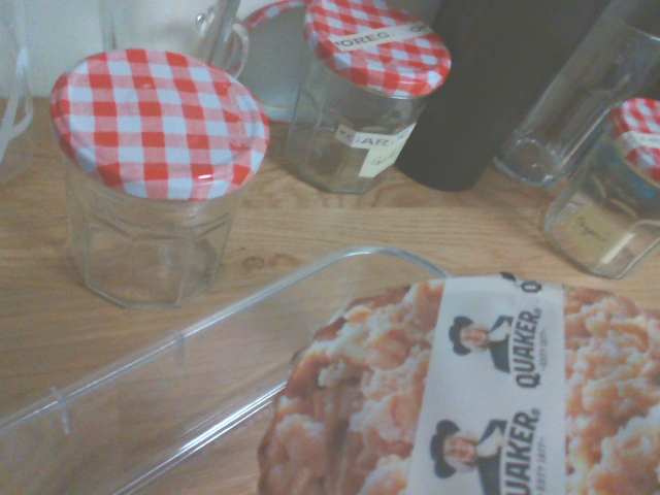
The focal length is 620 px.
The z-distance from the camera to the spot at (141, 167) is 23.1 centimeters.
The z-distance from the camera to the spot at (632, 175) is 35.7 centimeters.
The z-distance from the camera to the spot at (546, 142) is 44.0 centimeters.
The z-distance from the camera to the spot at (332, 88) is 33.6 centimeters.
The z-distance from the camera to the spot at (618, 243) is 38.9 centimeters.
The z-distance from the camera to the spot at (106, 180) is 23.1 centimeters.
